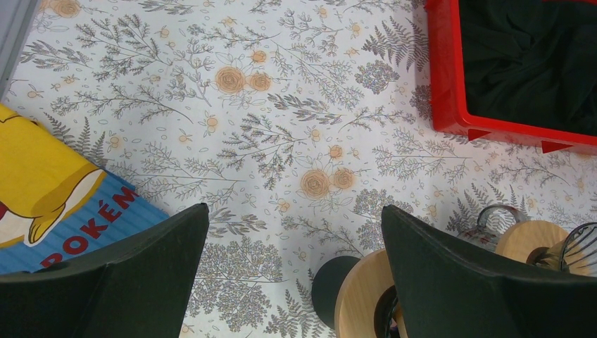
Operator: Who is nearer to the camera, pixel x=507, y=287 or pixel x=212, y=197? Answer in JSON.
Robot: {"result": "pixel x=507, y=287"}
Operator: If I'm looking through this camera, how far away is pixel x=167, y=117, in cm? Round it. Answer in JSON.
Robot: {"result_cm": 38}
Operator: distance from camera to pixel x=412, y=228, in cm? Round it. Answer in JSON.
Robot: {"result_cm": 11}
Operator: camera to pixel x=385, y=107 distance pls
Use cm. Round it. Answer in JSON.
Robot: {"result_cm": 46}
